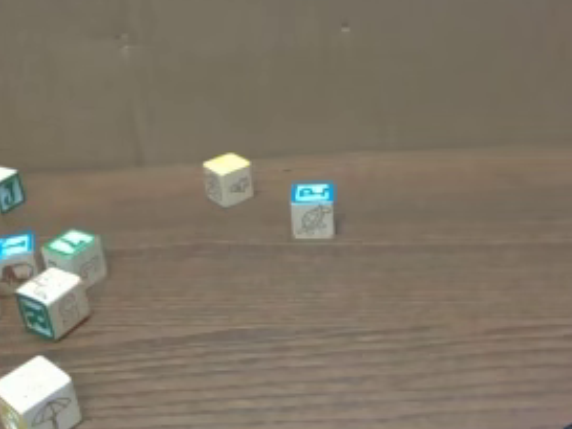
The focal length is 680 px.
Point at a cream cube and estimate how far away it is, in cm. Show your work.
Location: (231, 191)
Edge pixels: (225, 156), (231, 205)
Size in the image = √((231 - 225)² + (205 - 156)²) = 49 px
Actual size ≈ 4.0 cm
Depth = focal length · actual size / size in the image = 680 · 4.0 / 49 = 55.5 cm
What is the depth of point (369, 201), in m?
0.529
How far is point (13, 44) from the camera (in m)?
0.618
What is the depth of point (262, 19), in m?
0.580
